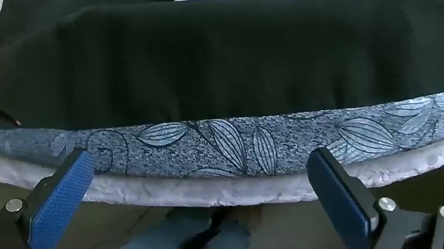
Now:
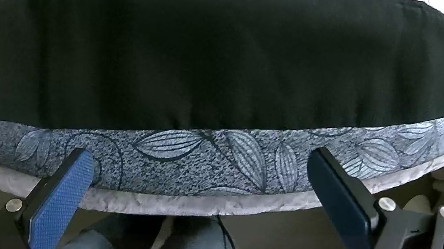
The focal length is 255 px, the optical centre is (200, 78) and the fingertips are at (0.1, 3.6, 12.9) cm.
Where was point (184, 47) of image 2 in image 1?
[170, 54]
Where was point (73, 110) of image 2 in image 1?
[91, 113]
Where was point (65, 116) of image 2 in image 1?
[86, 118]
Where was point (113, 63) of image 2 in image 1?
[119, 73]
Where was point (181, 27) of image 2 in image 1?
[166, 39]
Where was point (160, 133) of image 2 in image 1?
[157, 125]
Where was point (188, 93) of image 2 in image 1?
[176, 92]
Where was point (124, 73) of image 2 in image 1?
[127, 80]
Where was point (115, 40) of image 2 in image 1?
[120, 56]
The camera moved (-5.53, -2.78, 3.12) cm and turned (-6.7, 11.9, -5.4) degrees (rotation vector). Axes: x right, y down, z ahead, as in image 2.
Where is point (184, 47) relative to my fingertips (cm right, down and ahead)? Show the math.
Same point in image 1: (170, 54)
Lens distortion: small
Without the rotation = (170, 54) rotated by (6.7, -11.9, 5.4) degrees = (117, 16)
Parallax in x = 117 - 184 = -67 px
Pixels from centre = 117 - 200 = -83 px
Depth = (focal length * move right - pixels from centre * move ahead) / parallax = (255 * (-5.53) - (-83) * 3.12) / (-67) = (-1410.15 - (-258.96)) / (-67) = -1151.19 / (-67) = 17.2 cm
Right of the camera = (x - centre x) * depth / focal length = (184 - 200) * 17.2 / 255 = -1.1 cm
Down from the camera = (y - centre y) * depth / focal length = (47 - 78) * 17.2 / 255 = -2.1 cm
From the fingertips = (right, down, depth) - fingertips = (-1.1, -2.1, 17.2) - (0.1, 3.6, 12.9) = (-1.2, -5.7, 4.3) cm
Between the fingers? no
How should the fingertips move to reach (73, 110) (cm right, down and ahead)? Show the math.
Same point in image 1: (91, 113)
Lens distortion: significant, but it mostly cancels in the depth
Without the rotation = (91, 113) rotated by (6.7, -11.9, 5.4) degrees = (21, 71)
Parallax in x = 21 - 73 = -52 px
Pixels from centre = 21 - 200 = -179 px
Depth = (focal length * move right - pixels from centre * move ahead) / parallax = (255 * (-5.53) - (-179) * 3.12) / (-52) = (-1410.15 - (-558.48)) / (-52) = -851.67 / (-52) = 16.4 cm
Right of the camera ≈ -9.0 cm
Down from the camera ≈ 2.3 cm
From the fingertips = (right, down, depth) - fingertips = (-9.0, 2.3, 16.4) - (0.1, 3.6, 12.9) = (-9.1, -1.3, 3.5) cm
Between the fingers? no
